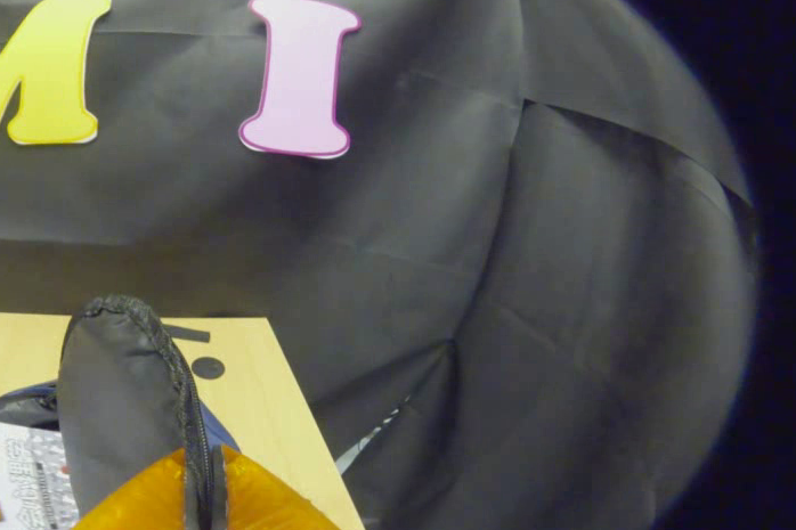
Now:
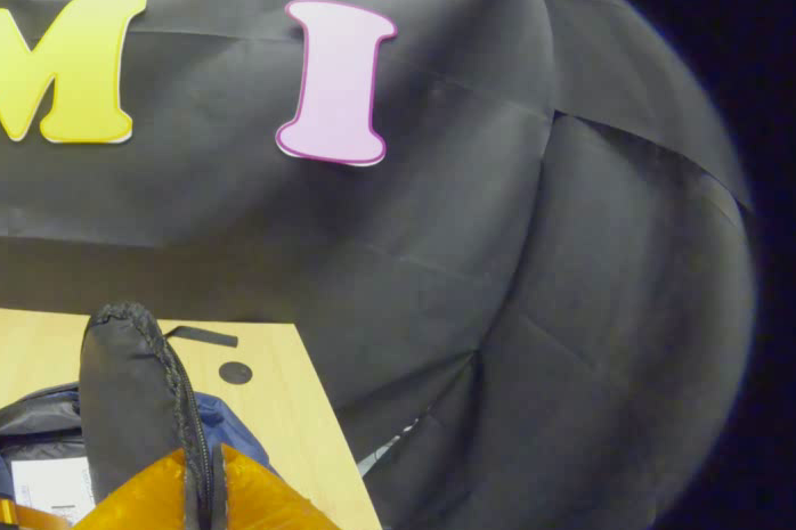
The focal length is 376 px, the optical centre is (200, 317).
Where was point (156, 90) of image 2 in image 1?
[122, 90]
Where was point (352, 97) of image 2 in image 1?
[316, 90]
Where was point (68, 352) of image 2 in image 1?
[46, 352]
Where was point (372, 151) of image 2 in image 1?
[336, 143]
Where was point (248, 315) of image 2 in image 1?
[219, 310]
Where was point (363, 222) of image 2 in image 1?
[330, 215]
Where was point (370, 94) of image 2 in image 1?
[333, 87]
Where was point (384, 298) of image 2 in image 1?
[355, 290]
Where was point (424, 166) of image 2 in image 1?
[391, 158]
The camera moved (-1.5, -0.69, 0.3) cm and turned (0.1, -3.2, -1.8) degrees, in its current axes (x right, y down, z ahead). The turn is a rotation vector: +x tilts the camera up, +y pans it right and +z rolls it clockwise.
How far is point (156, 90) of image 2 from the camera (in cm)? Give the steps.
Match in image 1: (122, 90)
Lens distortion: too large to triangulate
Estimated depth: about 45.4 cm
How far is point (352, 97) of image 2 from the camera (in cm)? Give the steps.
Match in image 1: (316, 90)
Lens distortion: too large to triangulate
Estimated depth: about 43.5 cm
